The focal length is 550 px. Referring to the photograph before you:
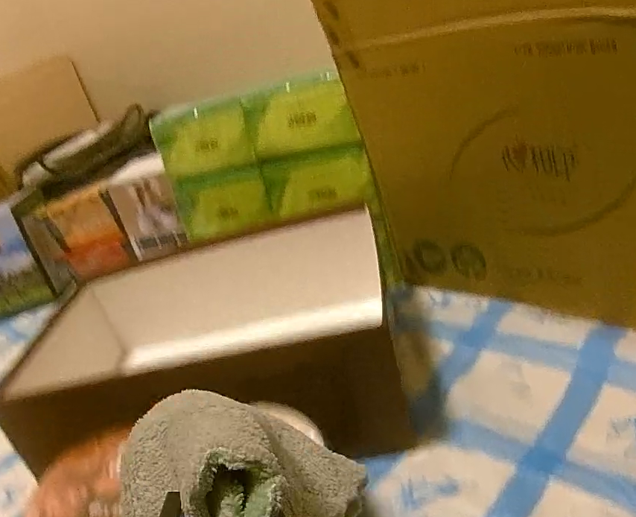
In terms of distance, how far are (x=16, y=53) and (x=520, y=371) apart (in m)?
1.94

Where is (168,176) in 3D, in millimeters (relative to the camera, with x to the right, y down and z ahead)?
(-185, -109, 690)

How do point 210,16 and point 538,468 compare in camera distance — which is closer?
point 538,468

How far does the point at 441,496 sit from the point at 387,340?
4.50 inches

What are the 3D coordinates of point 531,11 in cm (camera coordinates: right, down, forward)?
(16.6, -19.2, 37.4)

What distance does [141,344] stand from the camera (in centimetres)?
64.8

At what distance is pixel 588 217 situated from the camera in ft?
1.41

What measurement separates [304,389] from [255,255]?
251 millimetres

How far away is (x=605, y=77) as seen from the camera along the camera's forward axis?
1.186 ft

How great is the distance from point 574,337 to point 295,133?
0.36 meters

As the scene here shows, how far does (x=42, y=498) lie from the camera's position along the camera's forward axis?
12.54 inches

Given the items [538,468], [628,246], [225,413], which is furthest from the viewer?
[628,246]

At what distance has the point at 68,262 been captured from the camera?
880 mm

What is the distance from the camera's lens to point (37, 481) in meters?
0.43

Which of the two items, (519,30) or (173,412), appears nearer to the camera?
(173,412)

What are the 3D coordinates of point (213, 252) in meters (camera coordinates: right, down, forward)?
(-0.112, -0.007, 0.598)

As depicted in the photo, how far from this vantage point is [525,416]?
1.293 feet

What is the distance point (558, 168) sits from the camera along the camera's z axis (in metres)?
0.43

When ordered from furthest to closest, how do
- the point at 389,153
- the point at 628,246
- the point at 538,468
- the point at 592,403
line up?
the point at 389,153
the point at 628,246
the point at 592,403
the point at 538,468

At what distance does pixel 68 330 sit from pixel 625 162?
0.56 meters

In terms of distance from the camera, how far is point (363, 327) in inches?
13.89

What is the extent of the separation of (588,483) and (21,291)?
933 millimetres

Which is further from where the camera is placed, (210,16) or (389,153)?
(210,16)
